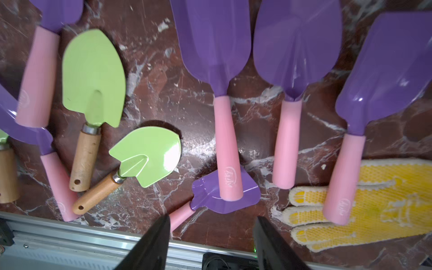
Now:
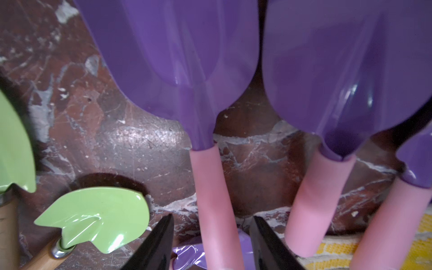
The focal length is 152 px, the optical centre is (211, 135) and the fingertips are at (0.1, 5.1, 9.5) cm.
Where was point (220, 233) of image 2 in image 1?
[227, 150]
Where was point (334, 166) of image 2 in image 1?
[290, 106]
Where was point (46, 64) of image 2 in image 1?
[145, 51]
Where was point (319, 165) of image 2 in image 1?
[283, 105]
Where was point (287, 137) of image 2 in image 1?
[270, 100]
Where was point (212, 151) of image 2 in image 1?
[226, 98]
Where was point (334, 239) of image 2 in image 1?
[310, 188]
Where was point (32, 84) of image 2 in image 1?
[135, 61]
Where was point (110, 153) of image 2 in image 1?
[165, 105]
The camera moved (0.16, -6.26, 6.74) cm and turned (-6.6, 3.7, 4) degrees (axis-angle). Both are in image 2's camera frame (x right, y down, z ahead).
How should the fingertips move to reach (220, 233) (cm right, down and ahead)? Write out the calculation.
Same point in image 1: (227, 150)
Lens distortion: small
With the camera's turn undone = (227, 150) rotated by (6.6, -3.7, -4) degrees = (217, 132)
Shift in y = 132 − 233 = -101 px
Pixels from centre = 132 − 135 = -3 px
Depth = (focal length × move down − pixels from centre × move ahead) / shift = (152 × (-6.26) − (-3) × 6.74) / (-101) = (-951.52 − (-20.22)) / (-101) = -931.3 / (-101) = 9.2 cm
Right of the camera ≈ 0.6 cm
Down from the camera ≈ 5.5 cm
From the fingertips = (right, down, depth) − fingertips = (0.6, 5.5, 9.2) − (0.1, 5.1, 9.5) = (0.5, 0.4, -0.3) cm
If I closed now, would that point be between the fingertips? yes
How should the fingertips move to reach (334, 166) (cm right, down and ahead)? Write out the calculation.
Same point in image 1: (290, 106)
Lens distortion: small
With the camera's turn undone = (290, 106) rotated by (6.6, -3.7, -4) degrees = (277, 83)
Shift in y = 83 − 166 = -83 px
Pixels from centre = 83 − 135 = -52 px
Depth = (focal length × move down − pixels from centre × move ahead) / shift = (152 × (-6.26) − (-52) × 6.74) / (-83) = (-951.52 − (-350.48)) / (-83) = -601.04 / (-83) = 7.2 cm
Right of the camera = (x − centre x) × depth / focal length = (334 − 211) × 7.2 / 152 = 5.8 cm
Down from the camera = (y − centre y) × depth / focal length = (166 − 135) × 7.2 / 152 = 1.5 cm
From the fingertips = (right, down, depth) − fingertips = (5.8, 1.5, 7.2) − (0.1, 5.1, 9.5) = (5.7, -3.6, -2.3) cm
If I closed now, would that point be between the fingertips? no
